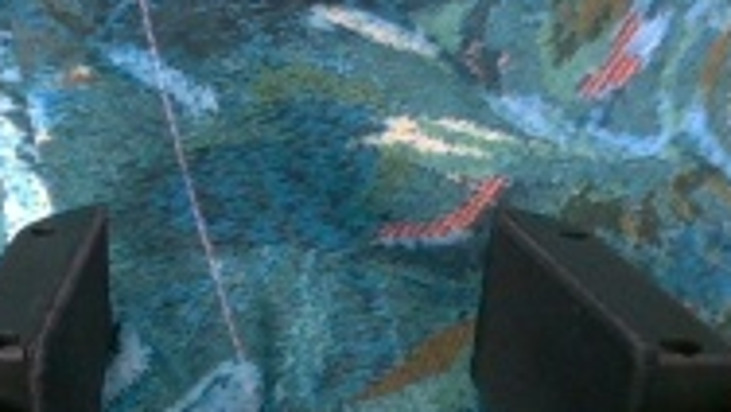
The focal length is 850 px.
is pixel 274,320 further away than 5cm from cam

Yes

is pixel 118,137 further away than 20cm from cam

No

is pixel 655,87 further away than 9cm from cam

Yes

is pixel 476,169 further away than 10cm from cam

Yes

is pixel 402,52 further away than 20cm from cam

No

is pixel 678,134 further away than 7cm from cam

Yes

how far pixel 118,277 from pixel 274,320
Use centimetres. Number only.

2.1

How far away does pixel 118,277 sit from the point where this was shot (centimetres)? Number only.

10.8

